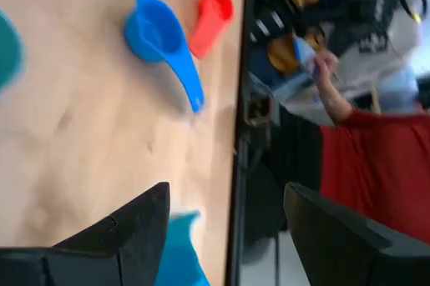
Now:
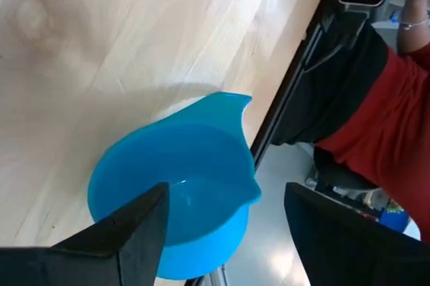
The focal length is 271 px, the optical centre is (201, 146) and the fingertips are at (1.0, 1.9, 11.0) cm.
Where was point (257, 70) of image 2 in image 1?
[202, 188]
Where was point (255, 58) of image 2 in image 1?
[198, 181]
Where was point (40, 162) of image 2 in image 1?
out of view
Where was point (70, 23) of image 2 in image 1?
[62, 211]
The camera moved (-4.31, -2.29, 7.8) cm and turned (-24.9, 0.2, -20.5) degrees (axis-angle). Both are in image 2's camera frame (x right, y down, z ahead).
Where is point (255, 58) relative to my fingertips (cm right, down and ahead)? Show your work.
Same point in image 1: (198, 181)
Lens distortion: small
Without the rotation = (198, 181) rotated by (24.9, -0.2, 20.5) degrees = (206, 59)
Disparity in x = 206 - 255 = -49 px
Pixels from centre = 206 - 201 = 5 px
Depth = (focal length * move right - pixels from centre * move ahead) / disparity = (271 * (-4.31) - 5 * 7.8) / (-49) = (-1168.01 - 39) / (-49) = -1207.01 / (-49) = 24.6 cm
Right of the camera = (x - centre x) * depth / focal length = (255 - 201) * 24.6 / 271 = 4.9 cm
Down from the camera = (y - centre y) * depth / focal length = (58 - 146) * 24.6 / 271 = -8.0 cm
From the fingertips = (right, down, depth) - fingertips = (4.9, -8.0, 24.6) - (1.0, 1.9, 11.0) = (3.9, -9.9, 13.6) cm
Between the fingers? no
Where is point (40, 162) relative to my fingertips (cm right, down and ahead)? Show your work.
Same point in image 1: out of view, so can't triangulate
Depth by eye: about 13.6 cm
Right of the camera = (x - centre x) * depth / focal length = (40 - 201) * 13.6 / 271 = -8.1 cm
Down from the camera = (y - centre y) * depth / focal length = (162 - 146) * 13.6 / 271 = 0.8 cm
From the fingertips = (right, down, depth) - fingertips = (-8.1, 0.8, 13.6) - (1.0, 1.9, 11.0) = (-9.1, -1.1, 2.6) cm
Between the fingers? no
